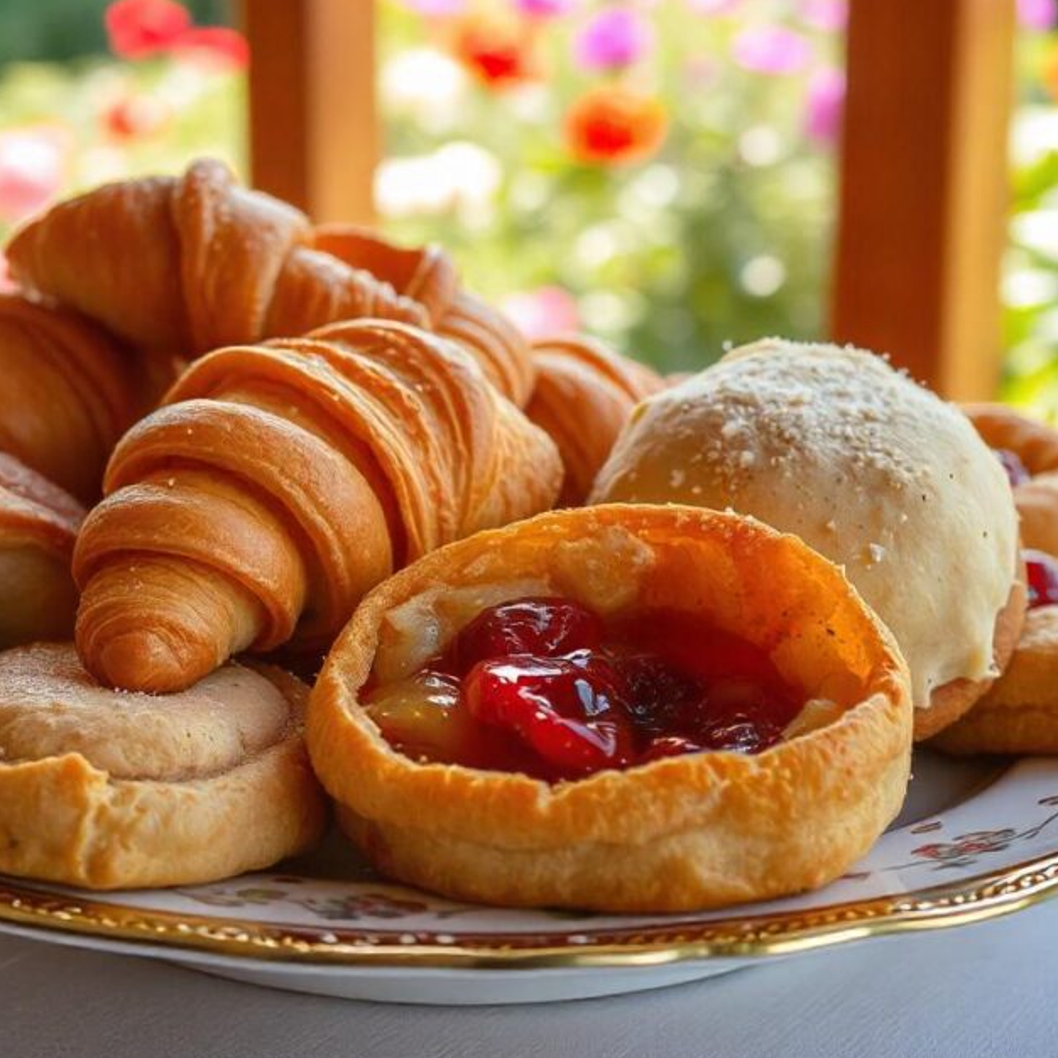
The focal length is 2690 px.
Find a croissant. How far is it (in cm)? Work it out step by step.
Position in the image: (291, 496)
Endpoints: (78, 617), (494, 391)
Size in the image = sqrt((494 - 78)**2 + (617 - 391)**2) = 473 px
Real size ~ 8.7 cm
Depth = focal length * real size / size in the image = 2690 * 8.7 / 473 = 49.5 cm
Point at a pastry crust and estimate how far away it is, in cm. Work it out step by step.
Position in the image: (639, 805)
Endpoints: (310, 739), (908, 714)
Size in the image = sqrt((908 - 310)**2 + (739 - 714)**2) = 599 px
Real size ~ 9.7 cm
Depth = focal length * real size / size in the image = 2690 * 9.7 / 599 = 43.6 cm
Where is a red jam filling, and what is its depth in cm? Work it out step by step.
Position in the image: (585, 693)
Endpoints: (362, 700), (795, 687)
Size in the image = sqrt((795 - 362)**2 + (700 - 687)**2) = 433 px
Real size ~ 7.4 cm
Depth = focal length * real size / size in the image = 2690 * 7.4 / 433 = 46.0 cm
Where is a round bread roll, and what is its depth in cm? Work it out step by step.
Position in the image: (849, 496)
Endpoints: (687, 381), (1021, 617)
Size in the image = sqrt((1021 - 687)**2 + (617 - 381)**2) = 409 px
Real size ~ 7.8 cm
Depth = focal length * real size / size in the image = 2690 * 7.8 / 409 = 51.3 cm
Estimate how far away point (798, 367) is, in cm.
53.3
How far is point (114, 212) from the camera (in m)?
0.573
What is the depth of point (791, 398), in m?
0.520
